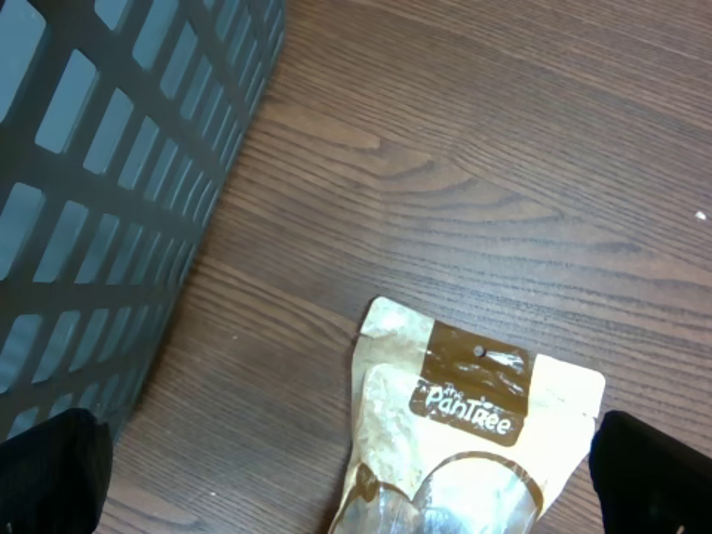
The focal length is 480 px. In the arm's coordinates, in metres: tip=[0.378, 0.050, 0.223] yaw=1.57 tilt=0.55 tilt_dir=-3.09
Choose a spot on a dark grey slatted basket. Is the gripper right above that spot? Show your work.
Dark grey slatted basket: at (57, 110)
Spot straight below the gripper: (344, 352)
Offset right in the picture ≈ -0.071 m
Offset up in the picture ≈ 0.076 m
Picture right, in the arm's axes = (cos(yaw), sin(yaw)) = (cos(1.57), sin(1.57)) = (0.001, 1.000)
Picture up, in the arm's axes = (-sin(yaw), cos(yaw)) = (-1.000, 0.001)
Move = offset right * picture right + offset up * picture up = -0.071 * (0.001, 1.000) + 0.076 * (-1.000, 0.001) = (-0.076, -0.071) m
New position = tip + move = (0.378, 0.050) + (-0.076, -0.071) = (0.302, -0.021) m
Length of the move = sqrt((-0.076)^2 + (-0.071)^2) = 0.104 m
Lined up (within 0.02 m)? 0.104 >= 0.02, so no
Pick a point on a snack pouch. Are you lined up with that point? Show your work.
Snack pouch: at (475, 410)
Spot straight below the gripper: (344, 352)
Offset right in the picture ≈ 0.082 m
Offset up in the picture ≈ -0.034 m
Picture right, in the arm's axes = (cos(yaw), sin(yaw)) = (cos(1.57), sin(1.57)) = (0.001, 1.000)
Picture up, in the arm's axes = (-sin(yaw), cos(yaw)) = (-1.000, 0.001)
Move = offset right * picture right + offset up * picture up = 0.082 * (0.001, 1.000) + (-0.034) * (-1.000, 0.001) = (0.034, 0.082) m
New position = tip + move = (0.378, 0.050) + (0.034, 0.082) = (0.412, 0.132) m
Length of the move = sqrt(0.034^2 + 0.082^2) = 0.089 m
Lined up (within 0.02 m)? 0.089 >= 0.02, so no
